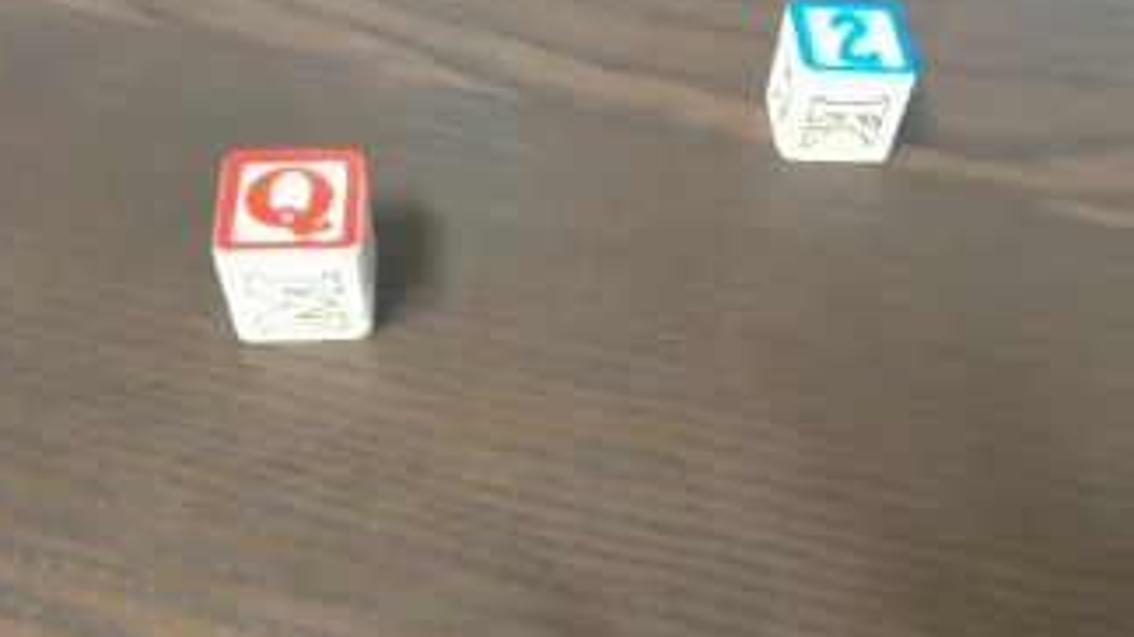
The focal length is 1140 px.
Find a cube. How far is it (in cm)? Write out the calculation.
Pixel: (292, 246)
Endpoints: (294, 152), (294, 341)
Apparent size = 341 - 152 = 189 px
Physical size: about 4.1 cm
Distance from the camera = focal length * physical size / apparent size = 1140 * 4.1 / 189 = 24.7 cm
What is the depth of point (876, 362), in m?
0.266
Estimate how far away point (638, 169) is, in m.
0.298
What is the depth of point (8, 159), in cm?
28.2
